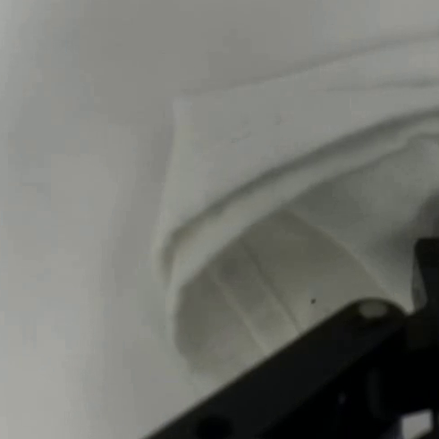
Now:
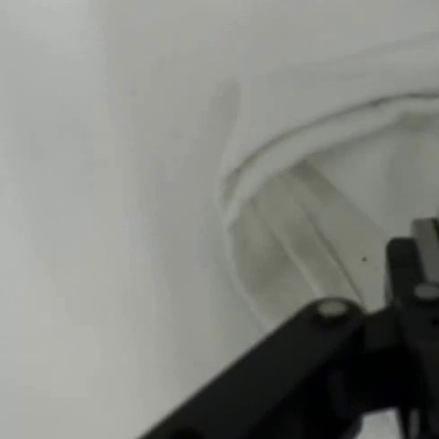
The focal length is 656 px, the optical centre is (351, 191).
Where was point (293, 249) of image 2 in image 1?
moved
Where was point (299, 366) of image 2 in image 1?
on the gripper
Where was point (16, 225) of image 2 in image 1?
out of view
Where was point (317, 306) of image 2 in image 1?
on the gripper
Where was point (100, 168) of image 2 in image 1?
out of view
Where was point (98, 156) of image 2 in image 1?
out of view
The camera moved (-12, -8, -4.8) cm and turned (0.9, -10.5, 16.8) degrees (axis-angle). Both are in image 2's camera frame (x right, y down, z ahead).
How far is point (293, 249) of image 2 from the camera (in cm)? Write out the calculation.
Same point in image 1: it moved, so can't triangulate
Depth ≈ 19.9 cm
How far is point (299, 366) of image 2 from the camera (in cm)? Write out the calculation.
Same point in image 1: it moves with the camera, so can't triangulate
Depth ≈ 10.4 cm
